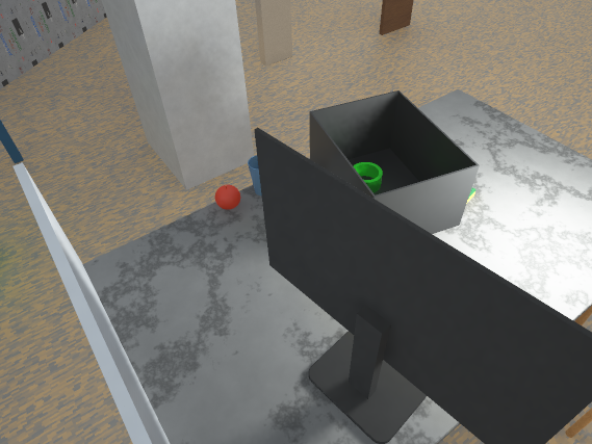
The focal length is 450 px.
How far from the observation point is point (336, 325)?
1079 mm

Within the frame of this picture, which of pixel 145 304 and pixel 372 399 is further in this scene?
pixel 145 304

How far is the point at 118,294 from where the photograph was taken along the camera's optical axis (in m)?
1.162

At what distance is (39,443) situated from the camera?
1.700 m

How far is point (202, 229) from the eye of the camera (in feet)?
4.307

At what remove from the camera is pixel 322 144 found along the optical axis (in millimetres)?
1304

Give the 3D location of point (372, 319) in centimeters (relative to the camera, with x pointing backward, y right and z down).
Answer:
(-76.8, 13.2, 16.7)

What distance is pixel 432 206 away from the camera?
1.180m

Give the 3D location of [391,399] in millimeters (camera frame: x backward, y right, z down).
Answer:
(-942, 201, 373)

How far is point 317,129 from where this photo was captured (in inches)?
51.28

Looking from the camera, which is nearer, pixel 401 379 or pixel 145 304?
pixel 401 379

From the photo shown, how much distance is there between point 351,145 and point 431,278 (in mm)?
914

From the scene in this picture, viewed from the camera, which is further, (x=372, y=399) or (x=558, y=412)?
(x=372, y=399)

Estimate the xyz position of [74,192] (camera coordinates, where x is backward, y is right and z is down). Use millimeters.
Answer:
(-2674, -1302, -171)

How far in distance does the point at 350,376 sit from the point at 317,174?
0.485 metres

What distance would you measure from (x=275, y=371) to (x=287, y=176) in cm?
47.9

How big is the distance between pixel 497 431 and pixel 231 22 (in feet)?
6.825

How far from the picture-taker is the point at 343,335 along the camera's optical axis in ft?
3.449

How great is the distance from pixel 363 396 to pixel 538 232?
2.344 ft

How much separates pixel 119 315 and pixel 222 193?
0.432 m

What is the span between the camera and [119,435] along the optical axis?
1.711m

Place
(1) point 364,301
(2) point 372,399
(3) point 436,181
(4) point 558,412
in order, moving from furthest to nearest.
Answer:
(3) point 436,181 → (2) point 372,399 → (1) point 364,301 → (4) point 558,412

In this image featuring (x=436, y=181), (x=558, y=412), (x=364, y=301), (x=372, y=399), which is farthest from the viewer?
(x=436, y=181)
